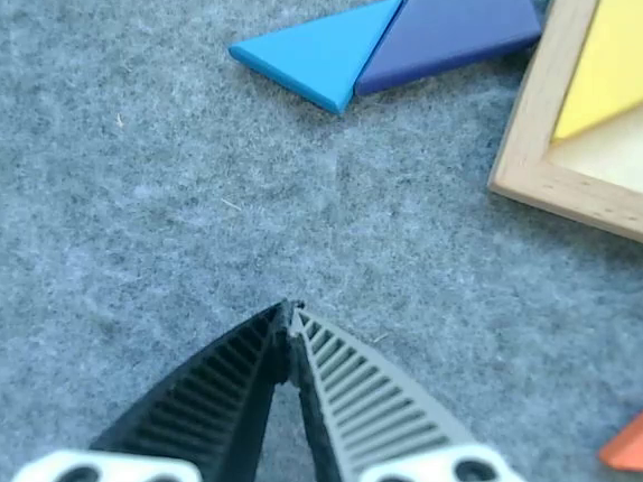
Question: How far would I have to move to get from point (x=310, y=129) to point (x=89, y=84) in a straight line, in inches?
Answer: 2.5 inches

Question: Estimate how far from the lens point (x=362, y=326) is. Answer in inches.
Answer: 5.1 inches

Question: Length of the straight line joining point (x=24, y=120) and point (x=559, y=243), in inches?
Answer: 5.9 inches

